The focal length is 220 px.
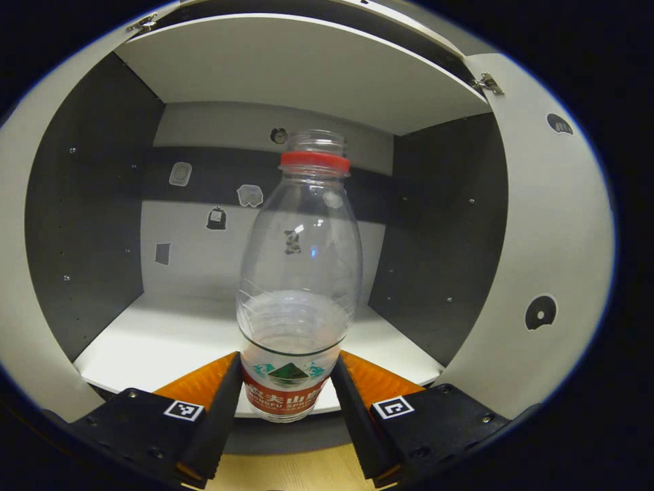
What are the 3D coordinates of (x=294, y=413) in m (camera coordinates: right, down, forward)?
(-0.015, 0.135, 0.110)

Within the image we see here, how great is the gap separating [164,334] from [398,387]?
303 mm

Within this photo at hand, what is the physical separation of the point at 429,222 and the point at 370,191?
147 mm

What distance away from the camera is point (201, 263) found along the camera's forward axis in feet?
1.125

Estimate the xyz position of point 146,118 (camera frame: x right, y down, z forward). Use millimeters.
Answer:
(-287, -252, 210)

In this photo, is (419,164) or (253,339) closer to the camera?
(253,339)

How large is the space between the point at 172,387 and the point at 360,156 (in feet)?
1.552

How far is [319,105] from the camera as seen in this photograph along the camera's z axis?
1.091 feet

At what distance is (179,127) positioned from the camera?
279 millimetres

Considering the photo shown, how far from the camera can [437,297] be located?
29.9 centimetres

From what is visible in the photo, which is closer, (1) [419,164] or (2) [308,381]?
(2) [308,381]

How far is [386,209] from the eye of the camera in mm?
448

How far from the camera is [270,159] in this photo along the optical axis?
0.353m

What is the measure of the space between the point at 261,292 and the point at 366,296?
0.415 metres

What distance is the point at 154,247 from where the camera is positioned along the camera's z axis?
0.304 meters

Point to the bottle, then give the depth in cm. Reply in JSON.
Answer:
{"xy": [298, 286], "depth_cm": 8.5}

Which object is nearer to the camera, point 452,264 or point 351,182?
point 452,264

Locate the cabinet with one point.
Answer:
(90, 225)

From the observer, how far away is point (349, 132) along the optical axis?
39.5 cm
